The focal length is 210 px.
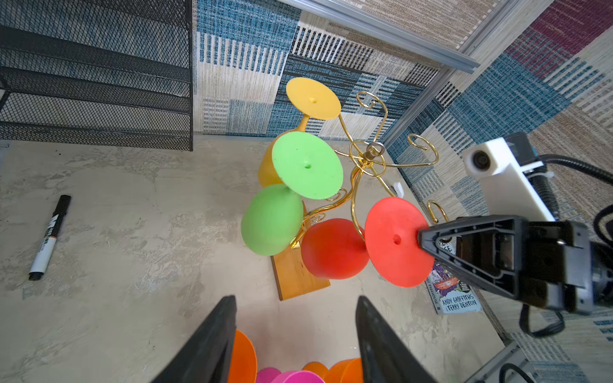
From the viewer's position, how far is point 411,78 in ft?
2.42

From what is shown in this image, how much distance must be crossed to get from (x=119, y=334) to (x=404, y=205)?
464 mm

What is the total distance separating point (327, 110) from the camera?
0.893ft

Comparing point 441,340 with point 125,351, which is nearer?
point 125,351

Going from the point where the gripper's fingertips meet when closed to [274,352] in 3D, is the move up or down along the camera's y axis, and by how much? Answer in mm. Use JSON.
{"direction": "down", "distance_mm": 246}

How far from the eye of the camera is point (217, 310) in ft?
0.26

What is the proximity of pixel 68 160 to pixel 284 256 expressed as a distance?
51.0 cm

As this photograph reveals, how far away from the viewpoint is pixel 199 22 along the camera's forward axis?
44.6 centimetres

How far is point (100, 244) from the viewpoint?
40.3 cm

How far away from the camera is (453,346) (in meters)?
0.54

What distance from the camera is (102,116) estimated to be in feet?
1.60

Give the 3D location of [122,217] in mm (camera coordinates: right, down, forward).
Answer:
(-351, 62, 440)

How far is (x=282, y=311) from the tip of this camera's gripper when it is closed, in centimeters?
40.5

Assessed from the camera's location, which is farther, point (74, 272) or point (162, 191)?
point (162, 191)

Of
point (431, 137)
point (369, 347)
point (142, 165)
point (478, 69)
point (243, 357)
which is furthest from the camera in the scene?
point (431, 137)

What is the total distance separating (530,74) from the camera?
0.56 metres

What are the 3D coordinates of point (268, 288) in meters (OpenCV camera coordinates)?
(-0.055, 0.207, 0.463)

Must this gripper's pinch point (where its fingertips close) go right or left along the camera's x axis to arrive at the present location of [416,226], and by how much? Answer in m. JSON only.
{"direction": "right", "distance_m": 0.119}

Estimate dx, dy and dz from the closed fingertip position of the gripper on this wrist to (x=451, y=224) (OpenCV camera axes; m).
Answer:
(0.149, -0.016, 0.108)

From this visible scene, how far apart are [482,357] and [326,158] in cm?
71.7

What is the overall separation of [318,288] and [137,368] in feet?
1.10

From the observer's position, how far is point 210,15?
0.44 m

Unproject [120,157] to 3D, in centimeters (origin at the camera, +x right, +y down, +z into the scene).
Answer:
(-41.1, -6.1, 50.9)

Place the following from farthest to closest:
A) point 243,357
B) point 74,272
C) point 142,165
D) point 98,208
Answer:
point 142,165
point 98,208
point 74,272
point 243,357

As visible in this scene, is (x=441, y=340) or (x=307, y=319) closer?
(x=307, y=319)

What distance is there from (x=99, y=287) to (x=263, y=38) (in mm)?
571

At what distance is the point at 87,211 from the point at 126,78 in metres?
0.27
